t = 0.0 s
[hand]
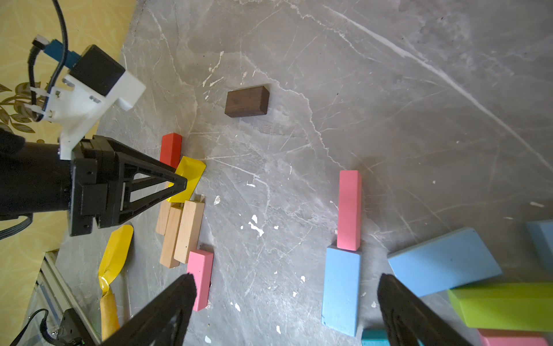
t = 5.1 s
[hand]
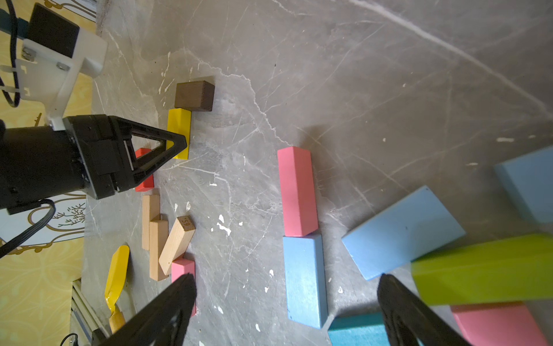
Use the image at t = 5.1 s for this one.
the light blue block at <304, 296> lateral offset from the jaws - Right: 0.6 in.
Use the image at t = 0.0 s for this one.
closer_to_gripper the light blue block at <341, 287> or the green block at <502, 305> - The light blue block.
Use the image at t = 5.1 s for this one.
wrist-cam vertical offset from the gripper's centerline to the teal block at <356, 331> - Down: 2.1 in.
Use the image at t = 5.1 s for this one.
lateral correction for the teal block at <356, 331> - Right.
